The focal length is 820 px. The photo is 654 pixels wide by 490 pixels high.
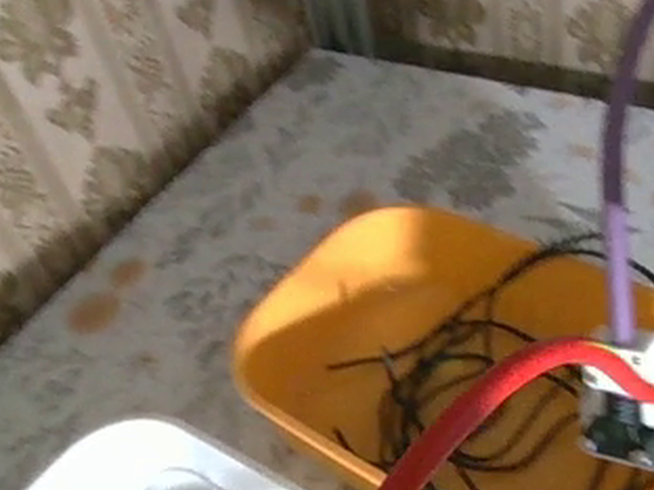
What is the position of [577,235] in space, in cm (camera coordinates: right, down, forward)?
(16.5, -0.6, 53.5)

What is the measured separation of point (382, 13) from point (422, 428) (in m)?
0.468

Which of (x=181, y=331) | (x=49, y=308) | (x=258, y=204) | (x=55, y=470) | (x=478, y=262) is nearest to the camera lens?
(x=55, y=470)

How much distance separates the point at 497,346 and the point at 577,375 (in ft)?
0.166

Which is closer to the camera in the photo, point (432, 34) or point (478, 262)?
point (478, 262)

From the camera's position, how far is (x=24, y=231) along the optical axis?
58.2 centimetres

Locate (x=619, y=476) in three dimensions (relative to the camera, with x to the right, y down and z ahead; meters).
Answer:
(0.147, 0.116, 0.400)

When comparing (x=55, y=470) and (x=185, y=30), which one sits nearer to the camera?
(x=55, y=470)

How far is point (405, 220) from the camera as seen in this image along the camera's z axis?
1.593ft

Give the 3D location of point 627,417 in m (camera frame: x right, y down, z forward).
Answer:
(0.095, 0.055, 0.253)

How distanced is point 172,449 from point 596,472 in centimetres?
21.8

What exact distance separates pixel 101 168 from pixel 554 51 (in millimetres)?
388

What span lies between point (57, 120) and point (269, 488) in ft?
1.092

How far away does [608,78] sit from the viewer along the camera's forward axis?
0.688 m

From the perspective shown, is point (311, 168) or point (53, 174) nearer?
point (53, 174)

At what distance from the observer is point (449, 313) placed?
49.9 cm

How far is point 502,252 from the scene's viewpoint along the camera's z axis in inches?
18.19

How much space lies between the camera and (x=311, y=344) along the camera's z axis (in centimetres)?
48.7

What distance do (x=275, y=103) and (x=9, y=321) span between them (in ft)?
0.946

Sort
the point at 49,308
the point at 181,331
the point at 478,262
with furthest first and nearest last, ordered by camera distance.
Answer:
the point at 49,308
the point at 181,331
the point at 478,262

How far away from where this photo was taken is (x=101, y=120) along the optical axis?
61.6 centimetres

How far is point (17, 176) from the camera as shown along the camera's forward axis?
567mm

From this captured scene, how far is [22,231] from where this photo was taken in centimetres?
58.1
